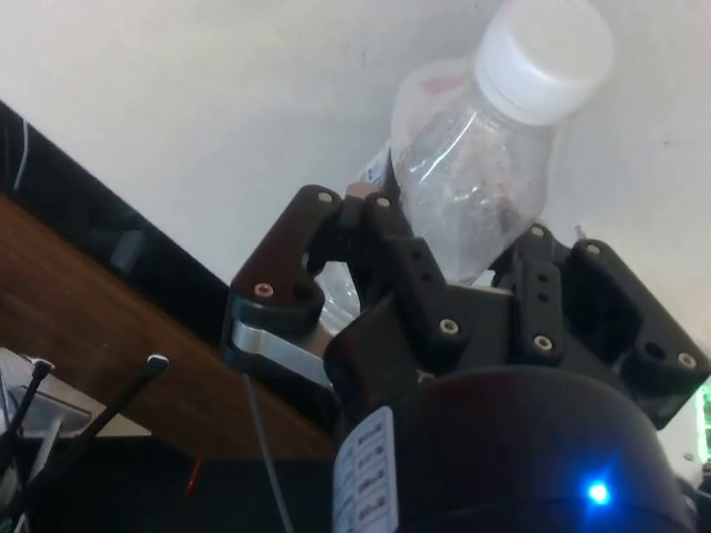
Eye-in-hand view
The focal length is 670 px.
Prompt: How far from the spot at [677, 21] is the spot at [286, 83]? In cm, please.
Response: about 24.9cm

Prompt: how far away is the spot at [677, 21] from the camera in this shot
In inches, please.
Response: about 15.0in

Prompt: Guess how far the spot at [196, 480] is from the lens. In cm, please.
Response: about 139.7cm

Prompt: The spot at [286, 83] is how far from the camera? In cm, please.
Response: about 47.7cm

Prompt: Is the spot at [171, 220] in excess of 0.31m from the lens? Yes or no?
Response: yes

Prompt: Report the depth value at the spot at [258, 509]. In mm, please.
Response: about 1320mm

